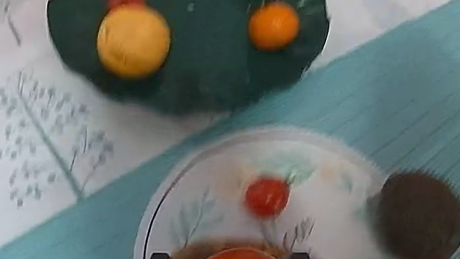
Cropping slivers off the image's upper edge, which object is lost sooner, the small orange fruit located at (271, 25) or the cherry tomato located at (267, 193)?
the small orange fruit
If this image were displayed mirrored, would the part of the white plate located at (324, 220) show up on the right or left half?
left
